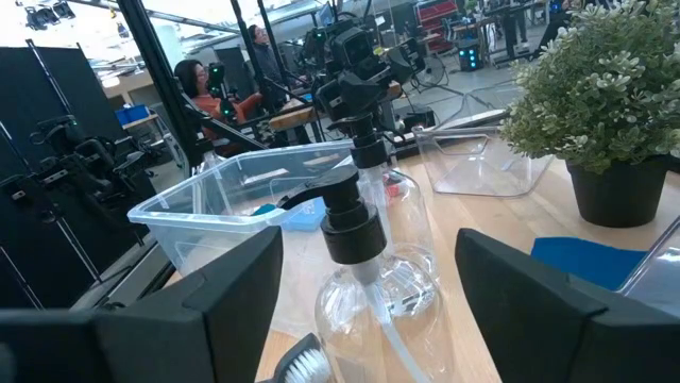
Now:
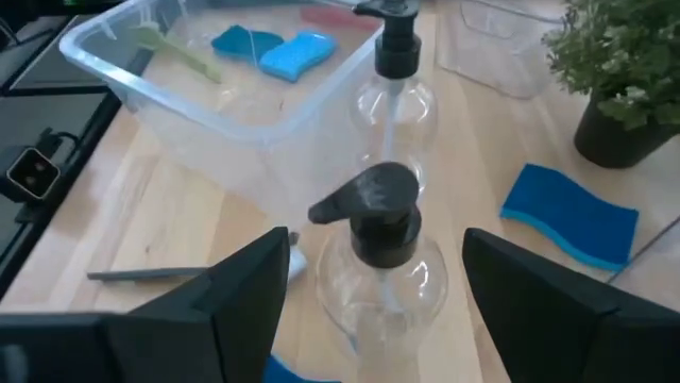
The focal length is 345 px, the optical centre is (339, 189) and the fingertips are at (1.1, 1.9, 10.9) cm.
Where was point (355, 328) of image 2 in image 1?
[362, 358]
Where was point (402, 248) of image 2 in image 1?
[368, 234]
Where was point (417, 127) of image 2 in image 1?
[404, 211]
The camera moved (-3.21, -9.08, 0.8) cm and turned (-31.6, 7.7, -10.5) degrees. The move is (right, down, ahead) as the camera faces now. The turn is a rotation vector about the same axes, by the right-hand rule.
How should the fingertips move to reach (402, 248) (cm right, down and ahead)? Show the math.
In image 1: (368, 234)
Lens distortion: small
Without the rotation = (368, 234) rotated by (31.6, -7.7, 10.5) degrees = (331, 36)
Disparity in y = 36 - 248 = -212 px
Pixels from centre = 36 - 189 = -153 px
Depth = (focal length · move down - pixels from centre · move ahead) / disparity = (345 · (-9.08) - (-153) · 0.8) / (-212) = (-3132.6 - (-122.4)) / (-212) = -3010.2 / (-212) = 14.2 cm
Right of the camera = (x - centre x) · depth / focal length = (402 - 339) · 14.2 / 345 = 2.6 cm
Down from the camera = (y - centre y) · depth / focal length = (248 - 189) · 14.2 / 345 = 2.4 cm
Offset = (right, down, depth) - fingertips = (2.6, 2.4, 14.2) - (1.1, 1.9, 10.9) = (1.5, 0.5, 3.3) cm
Would the fingertips close on that exact spot? no
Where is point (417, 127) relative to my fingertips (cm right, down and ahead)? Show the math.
In image 1: (404, 211)
Lens distortion: small
Without the rotation = (404, 211) rotated by (31.6, -7.7, 10.5) degrees = (374, 17)
Disparity in y = 17 - 127 = -110 px
Pixels from centre = 17 - 189 = -172 px
Depth = (focal length · move down - pixels from centre · move ahead) / disparity = (345 · (-9.08) - (-172) · 0.8) / (-110) = (-3132.6 - (-137.6)) / (-110) = -2995 / (-110) = 27.2 cm
Right of the camera = (x - centre x) · depth / focal length = (417 - 339) · 27.2 / 345 = 6.1 cm
Down from the camera = (y - centre y) · depth / focal length = (127 - 189) · 27.2 / 345 = -4.9 cm
Offset = (right, down, depth) - fingertips = (6.1, -4.9, 27.2) - (1.1, 1.9, 10.9) = (5.0, -6.8, 16.3) cm
Would the fingertips close on that exact spot? no
